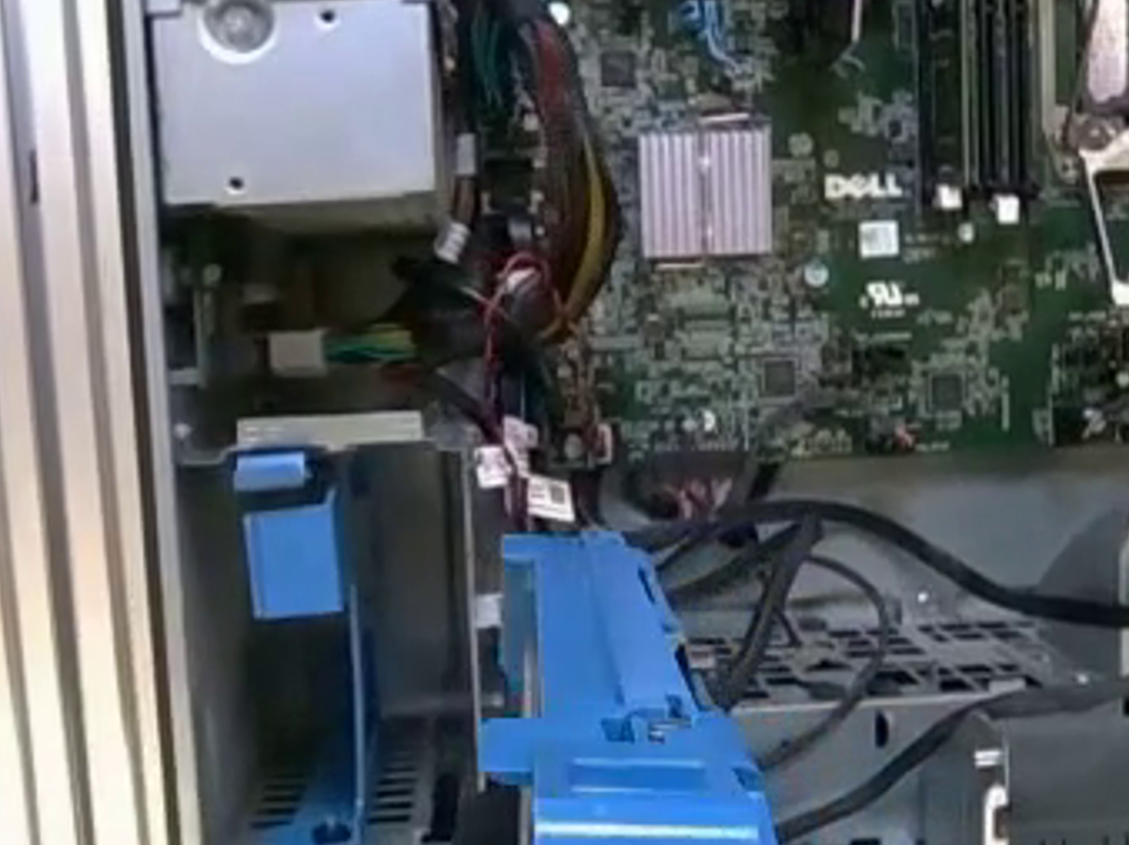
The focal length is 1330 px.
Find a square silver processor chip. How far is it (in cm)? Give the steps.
Location: (699, 175)
Edge pixels: (639, 195), (769, 190)
Size in pixels = √((769 - 639)² + (195 - 190)²) = 130 px
Physical size ≈ 4.5 cm
Depth = focal length × physical size / size in pixels = 1330 × 4.5 / 130 = 46.0 cm
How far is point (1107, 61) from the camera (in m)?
0.455
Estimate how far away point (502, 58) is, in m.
0.427
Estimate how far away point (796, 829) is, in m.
0.382
